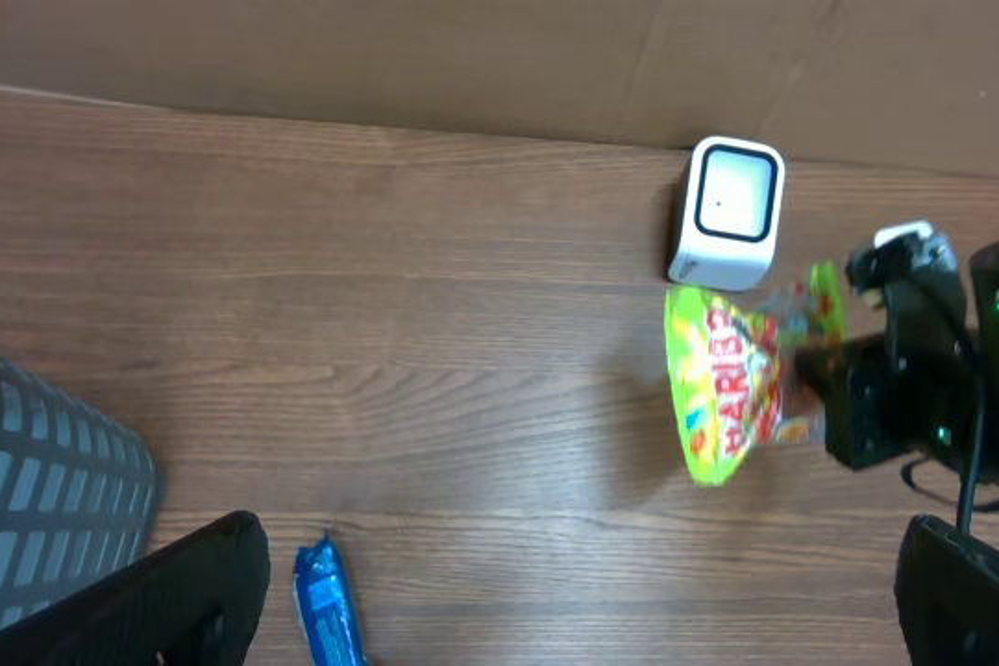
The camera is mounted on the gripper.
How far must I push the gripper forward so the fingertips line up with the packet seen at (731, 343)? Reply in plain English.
Around 12.1 inches to go.
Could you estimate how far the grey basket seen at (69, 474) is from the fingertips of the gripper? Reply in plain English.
approx 14.6 inches
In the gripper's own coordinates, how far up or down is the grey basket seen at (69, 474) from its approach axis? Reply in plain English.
Go 5.7 inches down.
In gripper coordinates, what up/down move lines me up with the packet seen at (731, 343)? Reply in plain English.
It's 4.7 inches down in the gripper's frame.
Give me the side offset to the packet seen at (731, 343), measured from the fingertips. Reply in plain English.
I'd say 4.2 inches right.
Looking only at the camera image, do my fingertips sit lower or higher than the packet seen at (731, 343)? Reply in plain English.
In the camera image, the fingertips appear lower than the packet seen at (731, 343).
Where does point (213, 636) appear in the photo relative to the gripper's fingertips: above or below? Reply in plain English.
Point (213, 636) appears below the gripper's fingertips in the photo.
